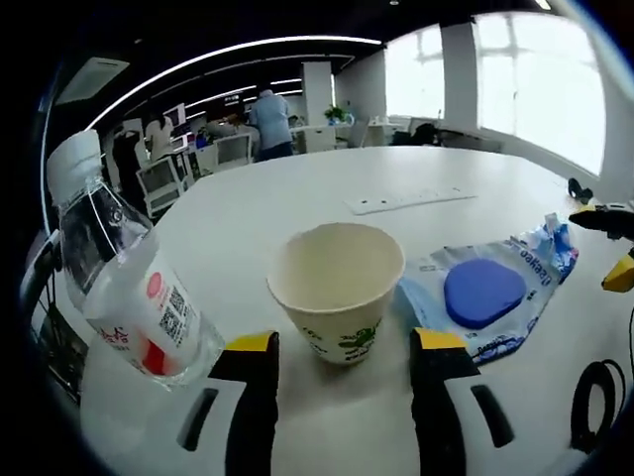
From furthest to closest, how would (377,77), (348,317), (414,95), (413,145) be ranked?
(377,77) → (414,95) → (413,145) → (348,317)

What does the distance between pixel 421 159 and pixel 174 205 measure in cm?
81.5

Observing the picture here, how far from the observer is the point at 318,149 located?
2794 millimetres

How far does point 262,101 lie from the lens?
184.9 centimetres

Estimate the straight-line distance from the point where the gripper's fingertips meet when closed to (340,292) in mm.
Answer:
24

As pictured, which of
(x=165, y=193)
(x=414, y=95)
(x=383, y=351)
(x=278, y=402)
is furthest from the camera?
(x=414, y=95)

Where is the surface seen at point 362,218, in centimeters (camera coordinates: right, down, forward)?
(3.7, -3.8, 31.0)

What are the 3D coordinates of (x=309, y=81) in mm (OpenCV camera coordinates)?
(-714, -4225, 4230)

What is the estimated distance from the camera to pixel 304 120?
15.981 feet

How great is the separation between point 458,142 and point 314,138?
1944 millimetres

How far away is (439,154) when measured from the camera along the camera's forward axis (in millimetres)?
759

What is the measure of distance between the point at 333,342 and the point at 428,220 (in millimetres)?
256

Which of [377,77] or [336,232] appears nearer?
[336,232]

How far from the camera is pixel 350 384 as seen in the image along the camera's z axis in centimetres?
12.2

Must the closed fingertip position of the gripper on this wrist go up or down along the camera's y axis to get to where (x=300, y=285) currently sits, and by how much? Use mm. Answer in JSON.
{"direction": "up", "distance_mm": 26}

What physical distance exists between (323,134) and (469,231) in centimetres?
291.5

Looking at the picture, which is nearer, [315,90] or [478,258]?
[478,258]

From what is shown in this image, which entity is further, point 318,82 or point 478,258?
point 318,82

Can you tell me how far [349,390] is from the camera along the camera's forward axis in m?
0.12

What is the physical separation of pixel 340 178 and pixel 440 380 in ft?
1.55

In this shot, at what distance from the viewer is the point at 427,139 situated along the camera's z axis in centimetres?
213.8

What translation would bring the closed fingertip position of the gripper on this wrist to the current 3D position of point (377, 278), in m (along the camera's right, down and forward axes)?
(0.027, -0.030, 0.000)

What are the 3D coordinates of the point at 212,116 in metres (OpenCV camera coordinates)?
(-1.806, -1.851, 2.225)

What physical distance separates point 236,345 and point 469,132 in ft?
10.15

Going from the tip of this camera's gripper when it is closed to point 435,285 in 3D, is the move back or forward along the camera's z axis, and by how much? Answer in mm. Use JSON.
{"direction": "forward", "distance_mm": 55}

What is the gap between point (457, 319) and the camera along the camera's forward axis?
0.15 m

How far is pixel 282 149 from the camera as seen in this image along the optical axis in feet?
7.28
